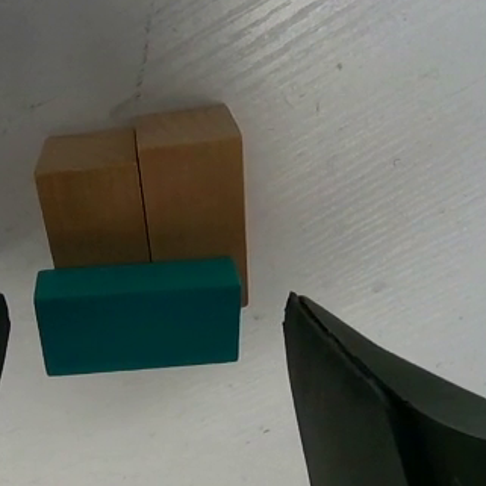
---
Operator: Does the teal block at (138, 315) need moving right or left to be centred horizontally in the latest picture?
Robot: right
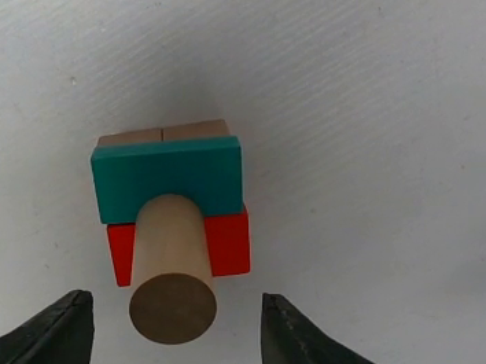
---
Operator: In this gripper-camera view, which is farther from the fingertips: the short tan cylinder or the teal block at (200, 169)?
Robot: teal block
